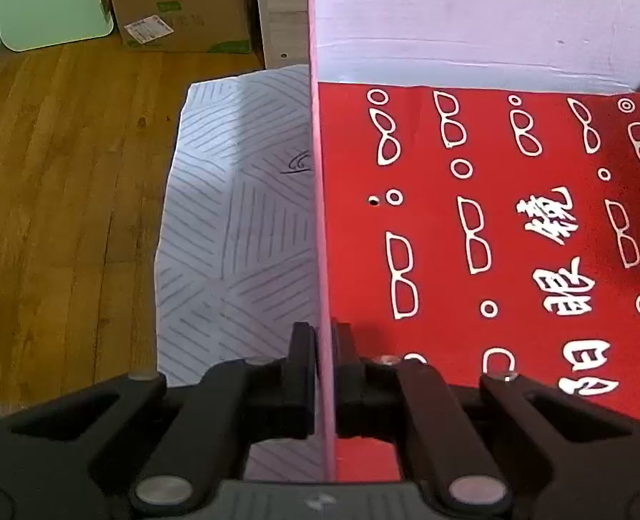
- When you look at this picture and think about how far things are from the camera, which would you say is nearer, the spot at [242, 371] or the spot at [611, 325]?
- The spot at [242, 371].
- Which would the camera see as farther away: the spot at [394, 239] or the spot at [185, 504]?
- The spot at [394, 239].
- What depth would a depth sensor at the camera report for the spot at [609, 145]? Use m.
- 0.227 m.
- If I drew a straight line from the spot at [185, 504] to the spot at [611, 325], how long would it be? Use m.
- 0.185 m.
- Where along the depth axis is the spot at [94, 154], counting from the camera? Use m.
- 1.142 m.
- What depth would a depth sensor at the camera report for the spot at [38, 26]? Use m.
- 1.273 m.
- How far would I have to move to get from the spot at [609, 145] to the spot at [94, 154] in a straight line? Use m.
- 1.146 m.
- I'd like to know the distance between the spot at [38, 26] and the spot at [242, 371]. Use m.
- 1.574 m.
